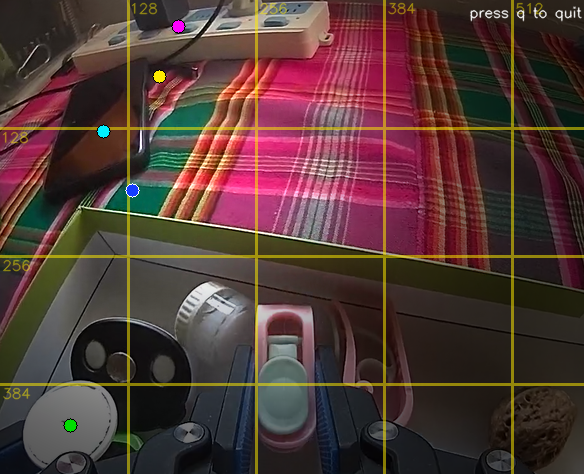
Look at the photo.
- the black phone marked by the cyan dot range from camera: 23.3cm
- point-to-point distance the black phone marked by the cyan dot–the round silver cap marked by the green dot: 19.9cm
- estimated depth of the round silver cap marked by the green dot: 9.3cm
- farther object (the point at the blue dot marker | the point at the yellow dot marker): The point at the yellow dot marker
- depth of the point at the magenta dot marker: 29.0cm
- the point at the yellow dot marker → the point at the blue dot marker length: 14.5cm
